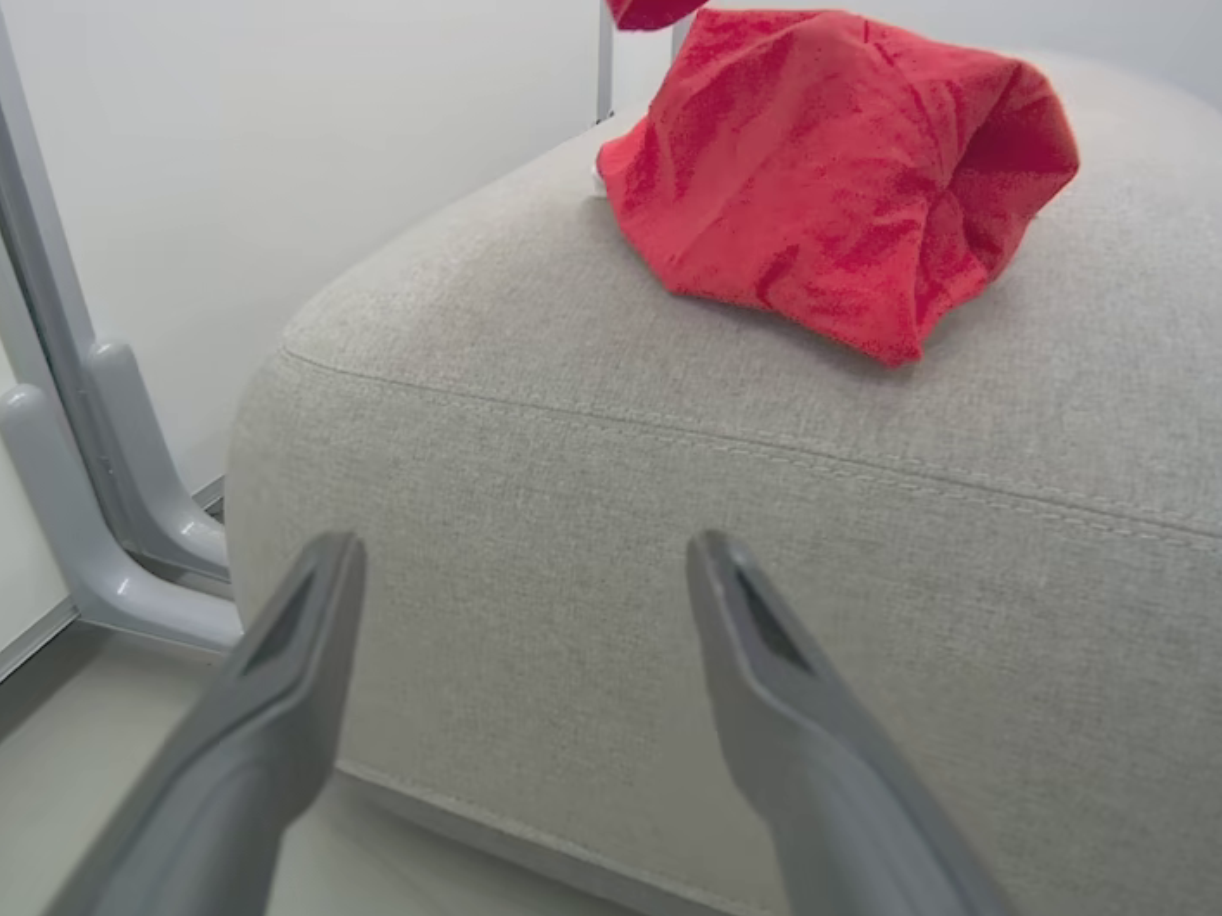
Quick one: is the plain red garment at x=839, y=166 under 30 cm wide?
yes
